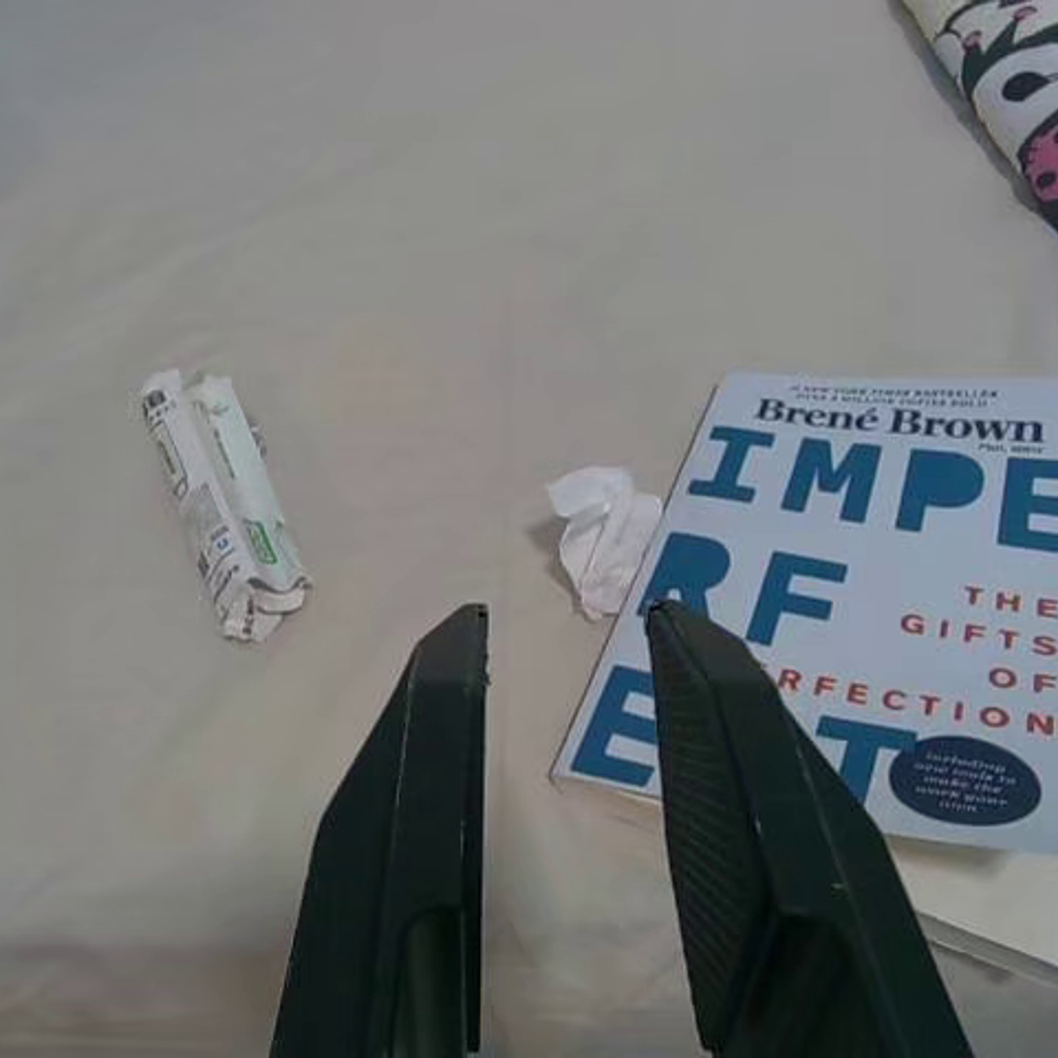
Q1. Pulling the book toward the side edge of the photo it's closest to: left or right?
A1. right

Q2. In normalised coordinates running from -1 at the right edge to +1 at the left edge, is the book's horizontal coordinate negative or positive?
A2. negative

